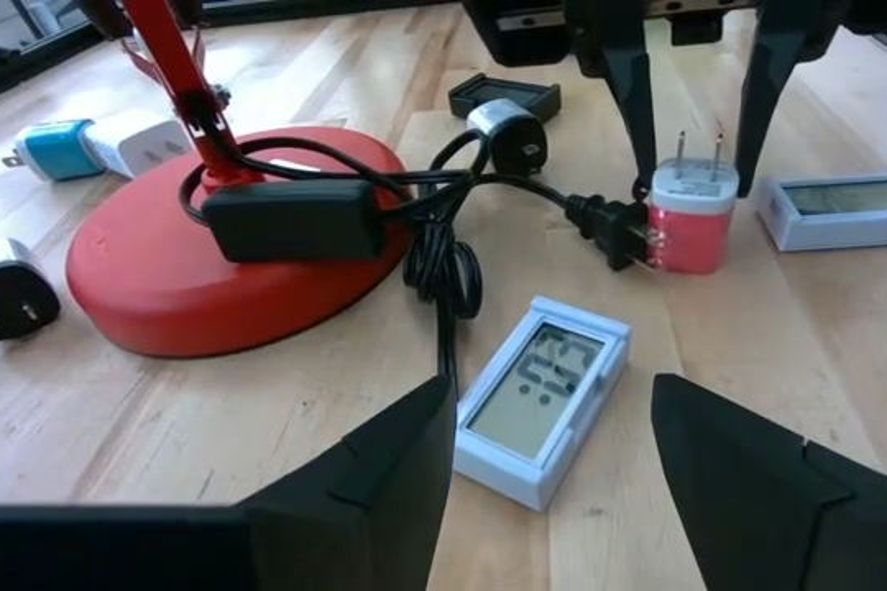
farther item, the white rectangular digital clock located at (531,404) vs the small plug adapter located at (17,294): small plug adapter
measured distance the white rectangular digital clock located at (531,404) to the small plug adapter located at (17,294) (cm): 21.5
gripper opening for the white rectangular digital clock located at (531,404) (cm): 3.5
